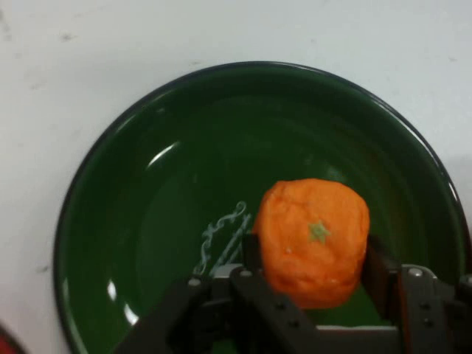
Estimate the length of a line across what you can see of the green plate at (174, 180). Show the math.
Real size ≈ 21.2 cm
Opposite edges: (57, 230), (434, 153)
Size in pixels = √((434 - 57)² + (230 - 153)²) = 385 px
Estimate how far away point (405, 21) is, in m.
0.306
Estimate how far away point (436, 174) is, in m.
0.243
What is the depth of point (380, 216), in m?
0.265
